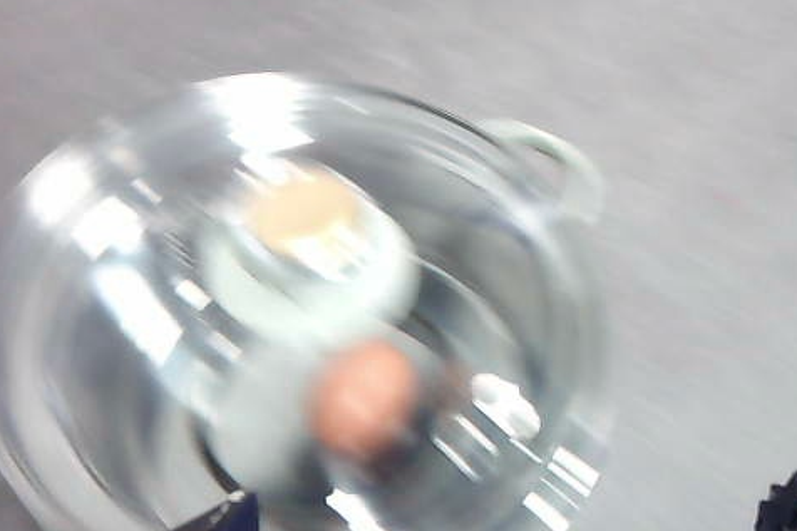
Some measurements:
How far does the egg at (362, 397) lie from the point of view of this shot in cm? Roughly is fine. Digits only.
31
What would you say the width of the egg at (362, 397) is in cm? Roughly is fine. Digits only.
4
